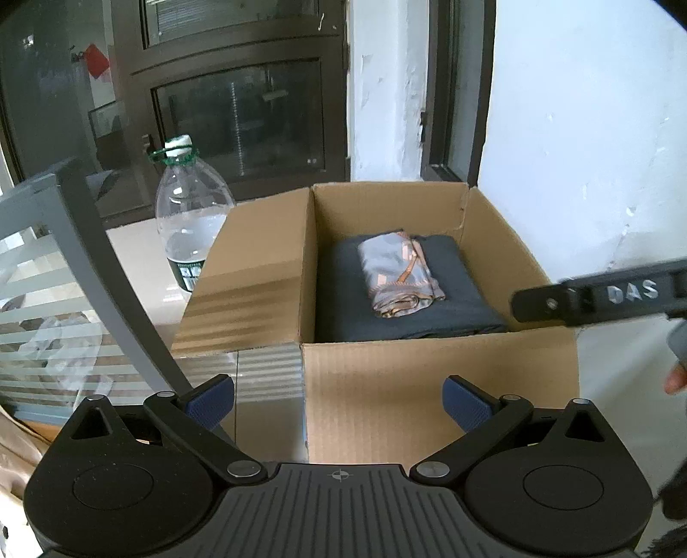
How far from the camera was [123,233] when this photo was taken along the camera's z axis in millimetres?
1010

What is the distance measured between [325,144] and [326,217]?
0.884 metres

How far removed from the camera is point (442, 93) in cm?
95.4

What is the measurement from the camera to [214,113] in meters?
1.084

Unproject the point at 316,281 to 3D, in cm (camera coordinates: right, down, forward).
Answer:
(-3.9, -2.3, 48.9)

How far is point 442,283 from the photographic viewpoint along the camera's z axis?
0.454m

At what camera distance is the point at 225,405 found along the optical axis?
117 mm

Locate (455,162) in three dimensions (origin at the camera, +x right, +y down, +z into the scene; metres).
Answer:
(0.427, -0.501, 1.085)

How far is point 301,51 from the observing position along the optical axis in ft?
3.171

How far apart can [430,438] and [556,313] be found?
0.149 m

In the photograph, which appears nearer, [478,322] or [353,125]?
[478,322]

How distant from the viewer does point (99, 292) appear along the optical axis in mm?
133

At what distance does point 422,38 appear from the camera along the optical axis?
0.871m

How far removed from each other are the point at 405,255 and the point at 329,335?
0.546ft

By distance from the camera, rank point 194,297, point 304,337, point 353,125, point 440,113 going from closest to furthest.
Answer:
point 304,337 → point 194,297 → point 440,113 → point 353,125

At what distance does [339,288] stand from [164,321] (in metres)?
0.449

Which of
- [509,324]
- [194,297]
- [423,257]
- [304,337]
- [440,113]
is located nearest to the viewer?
[304,337]

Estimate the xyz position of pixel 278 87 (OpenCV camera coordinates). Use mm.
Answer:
(-251, -828, 1065)

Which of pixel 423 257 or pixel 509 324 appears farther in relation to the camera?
pixel 423 257

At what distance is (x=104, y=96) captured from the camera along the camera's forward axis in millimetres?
854

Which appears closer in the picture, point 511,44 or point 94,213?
point 94,213

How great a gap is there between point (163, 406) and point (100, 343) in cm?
12.5

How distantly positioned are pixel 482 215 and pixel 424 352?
0.359 m
